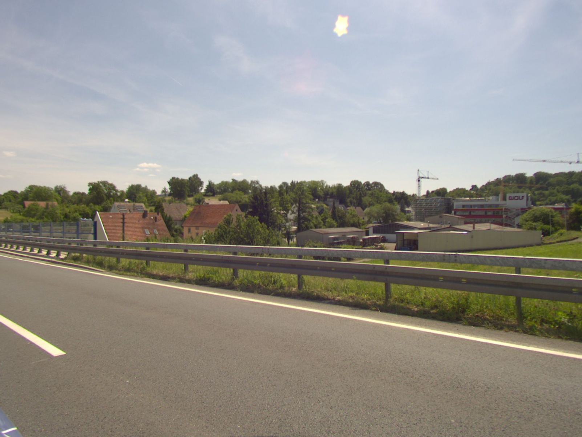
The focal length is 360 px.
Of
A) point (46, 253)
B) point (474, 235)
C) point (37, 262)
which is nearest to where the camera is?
point (37, 262)

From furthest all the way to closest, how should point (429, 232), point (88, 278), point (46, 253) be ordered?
point (429, 232)
point (46, 253)
point (88, 278)

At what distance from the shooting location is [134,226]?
73.2m

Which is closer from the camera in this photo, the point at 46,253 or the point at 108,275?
the point at 108,275

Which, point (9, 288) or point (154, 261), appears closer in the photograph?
point (9, 288)

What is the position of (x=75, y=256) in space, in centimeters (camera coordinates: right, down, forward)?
(-910, 154, 1479)

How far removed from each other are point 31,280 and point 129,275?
270cm

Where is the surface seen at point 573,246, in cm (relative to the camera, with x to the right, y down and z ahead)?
(4097, 392, 5562)

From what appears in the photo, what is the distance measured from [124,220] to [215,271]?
70.6 m

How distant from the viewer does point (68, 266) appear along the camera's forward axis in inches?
529

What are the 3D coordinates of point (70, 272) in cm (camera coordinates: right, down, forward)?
(-734, 175, 1163)

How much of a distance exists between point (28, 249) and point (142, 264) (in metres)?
13.3

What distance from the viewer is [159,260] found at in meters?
10.5

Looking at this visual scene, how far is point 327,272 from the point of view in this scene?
7.22 meters

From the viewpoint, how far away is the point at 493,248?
69.3 metres

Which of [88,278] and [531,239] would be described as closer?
[88,278]

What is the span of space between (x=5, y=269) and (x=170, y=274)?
6.94 m

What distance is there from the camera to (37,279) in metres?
10.3

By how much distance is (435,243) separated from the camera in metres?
75.7

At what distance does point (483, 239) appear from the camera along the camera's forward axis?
70902 mm

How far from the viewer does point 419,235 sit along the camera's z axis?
77.4 m

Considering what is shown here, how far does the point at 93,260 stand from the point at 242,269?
8249mm

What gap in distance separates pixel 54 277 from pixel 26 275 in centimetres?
114
